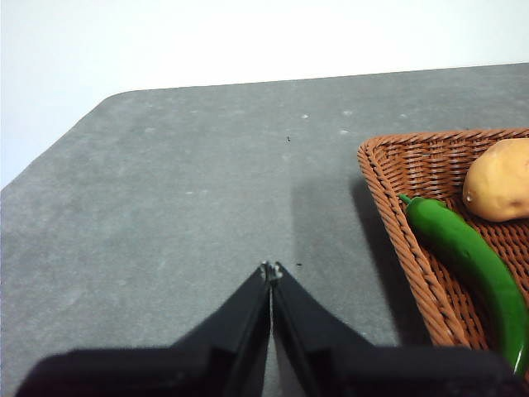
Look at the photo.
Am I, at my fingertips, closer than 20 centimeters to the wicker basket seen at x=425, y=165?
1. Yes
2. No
2
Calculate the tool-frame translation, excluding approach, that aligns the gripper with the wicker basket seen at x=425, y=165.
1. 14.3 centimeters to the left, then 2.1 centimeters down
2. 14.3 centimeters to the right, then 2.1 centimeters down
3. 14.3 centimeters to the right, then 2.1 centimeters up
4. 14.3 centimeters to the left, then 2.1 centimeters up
2
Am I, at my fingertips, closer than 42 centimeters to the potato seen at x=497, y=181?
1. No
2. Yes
2
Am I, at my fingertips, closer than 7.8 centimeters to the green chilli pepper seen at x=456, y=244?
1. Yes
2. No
2
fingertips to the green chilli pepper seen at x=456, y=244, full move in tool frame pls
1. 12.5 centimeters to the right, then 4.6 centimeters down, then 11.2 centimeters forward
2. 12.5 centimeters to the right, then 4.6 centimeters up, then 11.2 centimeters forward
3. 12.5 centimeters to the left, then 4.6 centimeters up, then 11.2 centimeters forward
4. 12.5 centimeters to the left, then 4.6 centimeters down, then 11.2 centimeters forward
1
